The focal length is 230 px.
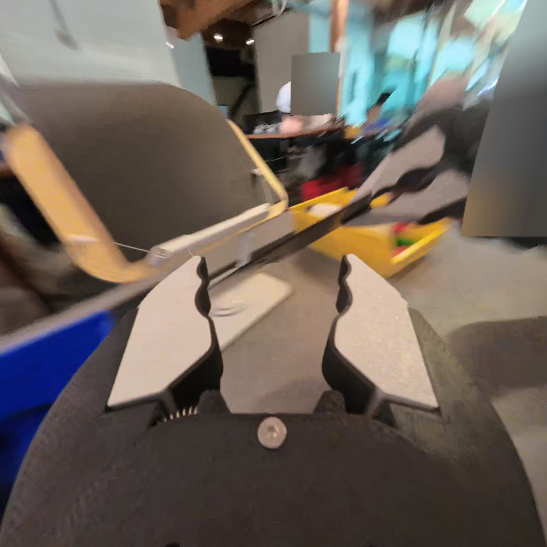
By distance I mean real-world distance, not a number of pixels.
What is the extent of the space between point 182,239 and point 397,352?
29.0 cm

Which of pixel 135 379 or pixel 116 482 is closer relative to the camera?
pixel 116 482

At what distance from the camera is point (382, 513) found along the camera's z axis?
0.039 metres

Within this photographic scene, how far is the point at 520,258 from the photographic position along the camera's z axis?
19.09 inches

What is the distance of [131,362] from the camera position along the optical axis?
6.8cm

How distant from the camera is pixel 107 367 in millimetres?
67

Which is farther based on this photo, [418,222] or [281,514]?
[418,222]

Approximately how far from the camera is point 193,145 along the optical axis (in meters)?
0.389

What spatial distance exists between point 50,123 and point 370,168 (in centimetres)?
447.8

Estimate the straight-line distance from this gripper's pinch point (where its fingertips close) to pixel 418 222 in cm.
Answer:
13.8

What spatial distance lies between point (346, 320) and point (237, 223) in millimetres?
293

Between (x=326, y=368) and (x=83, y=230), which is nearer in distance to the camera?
(x=326, y=368)

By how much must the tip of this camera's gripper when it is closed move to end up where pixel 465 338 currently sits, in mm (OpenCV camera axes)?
(284, 106, 196)

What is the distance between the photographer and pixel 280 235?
2.309 ft

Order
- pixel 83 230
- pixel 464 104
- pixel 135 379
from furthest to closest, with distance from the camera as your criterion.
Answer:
pixel 83 230
pixel 464 104
pixel 135 379

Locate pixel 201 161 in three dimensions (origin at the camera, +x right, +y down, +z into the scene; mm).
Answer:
(-120, -186, 382)

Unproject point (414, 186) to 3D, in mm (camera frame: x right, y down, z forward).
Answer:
(133, -83, 217)

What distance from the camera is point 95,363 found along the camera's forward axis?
0.221 ft

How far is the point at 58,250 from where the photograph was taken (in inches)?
102.05

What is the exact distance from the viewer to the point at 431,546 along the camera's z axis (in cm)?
3.6

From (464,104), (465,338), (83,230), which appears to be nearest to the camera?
(464,104)

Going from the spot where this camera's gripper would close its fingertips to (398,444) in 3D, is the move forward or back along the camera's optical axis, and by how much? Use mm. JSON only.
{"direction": "back", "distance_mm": 96}

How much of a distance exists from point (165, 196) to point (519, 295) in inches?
23.75

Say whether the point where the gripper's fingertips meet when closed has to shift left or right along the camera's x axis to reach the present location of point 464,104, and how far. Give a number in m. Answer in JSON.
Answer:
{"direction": "right", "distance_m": 0.155}

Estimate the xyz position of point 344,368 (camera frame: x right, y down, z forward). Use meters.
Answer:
(0.021, 0.028, 0.067)

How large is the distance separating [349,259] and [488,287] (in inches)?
18.55

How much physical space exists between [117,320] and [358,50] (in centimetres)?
659.9
